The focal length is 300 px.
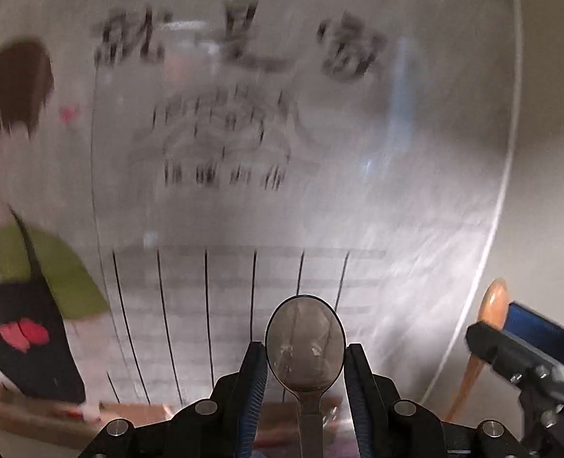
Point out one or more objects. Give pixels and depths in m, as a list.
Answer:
- wall poster (204, 136): 0.209 m

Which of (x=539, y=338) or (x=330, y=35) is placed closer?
(x=539, y=338)

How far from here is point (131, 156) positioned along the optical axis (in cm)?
20.2

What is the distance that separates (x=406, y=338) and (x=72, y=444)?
49.0 centimetres

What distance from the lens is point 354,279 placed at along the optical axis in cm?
27.1

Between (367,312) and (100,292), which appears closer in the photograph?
(100,292)

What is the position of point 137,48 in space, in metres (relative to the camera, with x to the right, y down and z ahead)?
(-0.109, -0.138, 0.177)

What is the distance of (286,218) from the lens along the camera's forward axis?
0.791ft

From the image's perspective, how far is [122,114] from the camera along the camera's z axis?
191mm

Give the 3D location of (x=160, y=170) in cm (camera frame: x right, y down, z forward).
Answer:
(-9.1, -4.6, 21.1)

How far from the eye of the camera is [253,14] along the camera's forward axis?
0.184 m

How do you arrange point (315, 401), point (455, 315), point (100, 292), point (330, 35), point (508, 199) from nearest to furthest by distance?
point (315, 401) < point (330, 35) < point (100, 292) < point (508, 199) < point (455, 315)

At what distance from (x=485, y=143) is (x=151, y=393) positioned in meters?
0.448

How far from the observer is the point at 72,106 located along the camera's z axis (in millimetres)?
179

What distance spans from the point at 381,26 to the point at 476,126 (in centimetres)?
13.5

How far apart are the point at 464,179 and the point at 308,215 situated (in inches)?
6.48

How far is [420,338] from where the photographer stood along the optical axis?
31.7cm

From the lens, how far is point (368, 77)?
214mm
